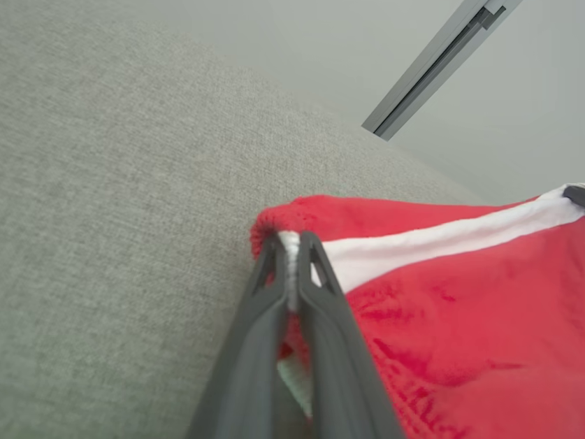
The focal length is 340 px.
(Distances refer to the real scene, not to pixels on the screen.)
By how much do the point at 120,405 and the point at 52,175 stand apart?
0.260 feet

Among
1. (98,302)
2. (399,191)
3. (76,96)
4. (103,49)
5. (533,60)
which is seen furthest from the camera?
(533,60)

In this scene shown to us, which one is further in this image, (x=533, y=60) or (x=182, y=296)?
(x=533, y=60)

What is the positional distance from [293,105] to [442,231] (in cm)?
14.4

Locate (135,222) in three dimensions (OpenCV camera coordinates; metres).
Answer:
(-0.056, 0.001, 0.121)

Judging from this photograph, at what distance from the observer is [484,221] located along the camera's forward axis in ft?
0.657

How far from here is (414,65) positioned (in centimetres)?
53.5

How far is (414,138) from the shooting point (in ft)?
2.061

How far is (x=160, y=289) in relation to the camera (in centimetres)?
11.1

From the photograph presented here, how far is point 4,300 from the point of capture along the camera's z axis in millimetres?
89

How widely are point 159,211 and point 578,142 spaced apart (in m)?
0.751

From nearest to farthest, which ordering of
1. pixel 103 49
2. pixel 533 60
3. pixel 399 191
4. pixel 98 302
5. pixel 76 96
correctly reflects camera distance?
pixel 98 302
pixel 76 96
pixel 103 49
pixel 399 191
pixel 533 60

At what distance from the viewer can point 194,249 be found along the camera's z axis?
0.416 feet

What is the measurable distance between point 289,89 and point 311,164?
10.2 cm

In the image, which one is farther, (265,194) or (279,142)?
(279,142)

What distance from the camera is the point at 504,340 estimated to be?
16.0cm

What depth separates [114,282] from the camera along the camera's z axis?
105 mm

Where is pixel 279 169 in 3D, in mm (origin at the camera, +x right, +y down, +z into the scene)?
(-7, -27, 185)

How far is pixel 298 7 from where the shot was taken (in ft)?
1.606

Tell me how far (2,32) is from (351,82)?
49.3 cm

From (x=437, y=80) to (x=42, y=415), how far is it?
0.621m

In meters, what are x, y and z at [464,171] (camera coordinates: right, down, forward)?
(0.341, -0.095, 0.665)

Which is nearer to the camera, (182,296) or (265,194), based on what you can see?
(182,296)
